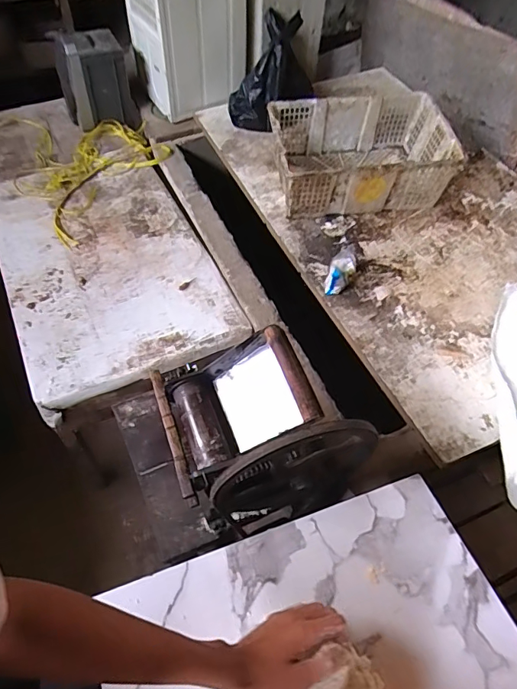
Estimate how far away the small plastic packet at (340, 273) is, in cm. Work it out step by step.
Edge pixels: (353, 246), (328, 296)
Actual span ≈ 14.0 cm
Apparent span = √((353 - 328)² + (296 - 246)²) = 56 px
Focal length ≈ 460 px
Depth = focal length × actual span / apparent span = 460 × 14.0 / 56 = 115.0 cm
